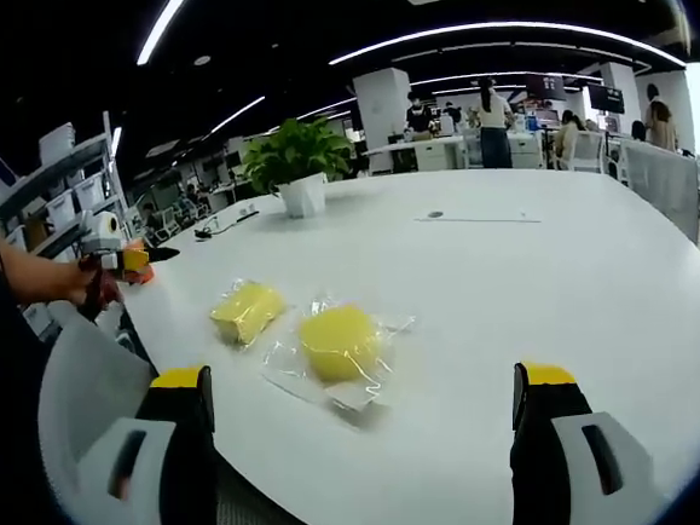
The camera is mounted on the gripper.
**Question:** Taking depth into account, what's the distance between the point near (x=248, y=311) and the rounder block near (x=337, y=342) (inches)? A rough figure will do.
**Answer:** The vector from the point near (x=248, y=311) to the rounder block near (x=337, y=342) has a length of 6 inches.

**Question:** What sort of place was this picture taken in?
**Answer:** It was taken in a large open-plan office with a dark ceiling and long strip lights.

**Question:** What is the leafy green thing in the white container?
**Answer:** A potted plant

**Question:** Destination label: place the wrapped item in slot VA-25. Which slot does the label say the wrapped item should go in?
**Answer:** VA-25

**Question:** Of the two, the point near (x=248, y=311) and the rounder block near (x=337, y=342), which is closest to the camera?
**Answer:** Of the two, the point near (x=248, y=311) and the rounder block near (x=337, y=342), the one nearest the camera is the rounder block.

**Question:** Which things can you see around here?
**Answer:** There are two yellow items in clear plastic wrapping, a potted plant, a table, shelves with bins, gripper jaws and several people.

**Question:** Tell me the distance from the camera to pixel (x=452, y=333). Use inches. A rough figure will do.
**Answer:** Measured from the camera, pixel (x=452, y=333) is 10 inches away.

